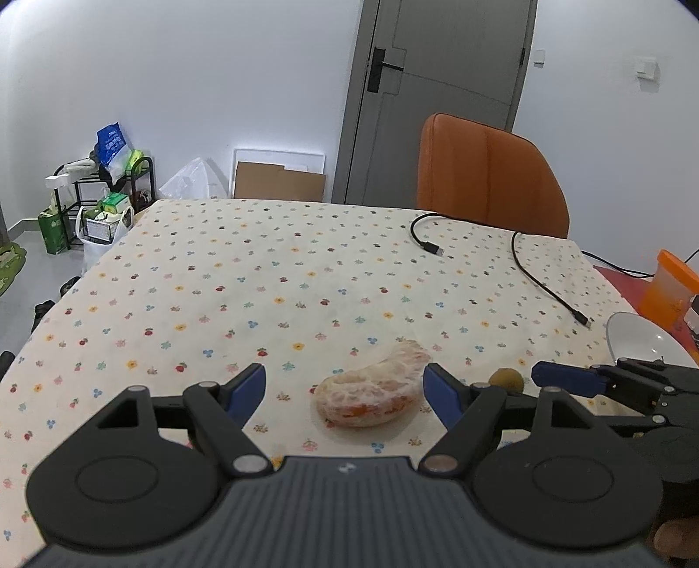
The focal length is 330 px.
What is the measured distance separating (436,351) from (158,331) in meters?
0.209

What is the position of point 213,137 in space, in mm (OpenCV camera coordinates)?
(-670, -776, 1416)

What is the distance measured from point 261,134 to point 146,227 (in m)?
1.326

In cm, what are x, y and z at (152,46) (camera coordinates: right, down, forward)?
(-97.4, -122.9, 105.8)

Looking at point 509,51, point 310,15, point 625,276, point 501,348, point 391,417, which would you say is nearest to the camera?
point 391,417

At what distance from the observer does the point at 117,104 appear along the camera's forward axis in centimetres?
120.0

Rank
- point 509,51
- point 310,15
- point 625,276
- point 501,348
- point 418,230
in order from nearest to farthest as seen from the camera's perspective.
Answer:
point 501,348
point 418,230
point 625,276
point 310,15
point 509,51

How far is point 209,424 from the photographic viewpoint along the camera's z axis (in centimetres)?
7.2

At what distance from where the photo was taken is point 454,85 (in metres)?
1.317

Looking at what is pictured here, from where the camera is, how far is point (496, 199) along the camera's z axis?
25.18 inches

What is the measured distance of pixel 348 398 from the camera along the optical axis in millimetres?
174

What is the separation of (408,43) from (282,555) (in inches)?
67.02

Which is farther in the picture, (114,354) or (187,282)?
(187,282)

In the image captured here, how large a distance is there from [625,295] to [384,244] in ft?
1.404

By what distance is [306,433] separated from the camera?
17.0 cm

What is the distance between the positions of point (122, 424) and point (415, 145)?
168.1cm

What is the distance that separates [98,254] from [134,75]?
3.114 ft

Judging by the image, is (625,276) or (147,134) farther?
(147,134)

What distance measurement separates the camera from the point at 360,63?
124.8 centimetres

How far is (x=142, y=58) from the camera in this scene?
108.5 cm

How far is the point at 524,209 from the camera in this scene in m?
0.650

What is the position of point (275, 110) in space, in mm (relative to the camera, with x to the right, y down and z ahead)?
(-339, -874, 1375)

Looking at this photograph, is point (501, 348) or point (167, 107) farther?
point (167, 107)
